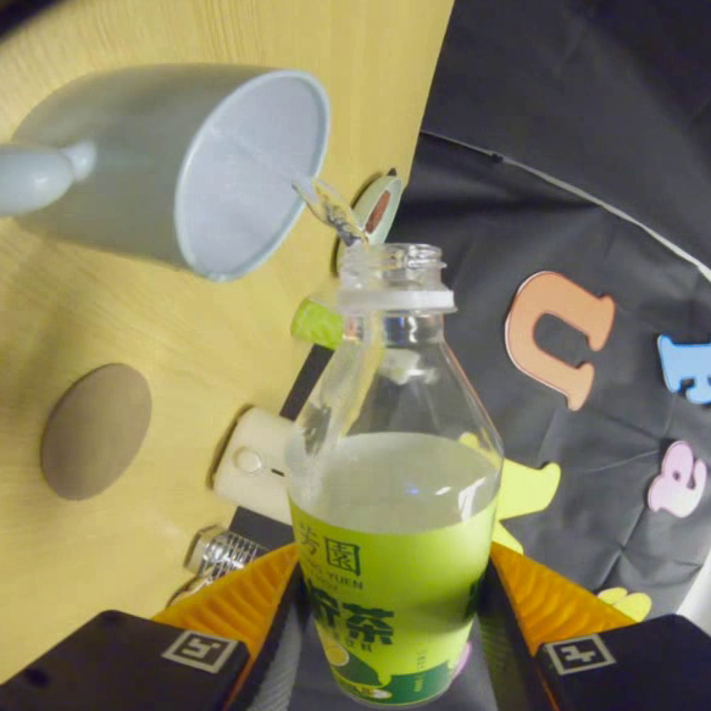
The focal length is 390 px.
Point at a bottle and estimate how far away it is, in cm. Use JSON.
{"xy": [392, 450], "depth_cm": 9.0}
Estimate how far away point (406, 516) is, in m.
0.087
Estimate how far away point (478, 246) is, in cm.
82.9
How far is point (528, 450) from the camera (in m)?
0.825
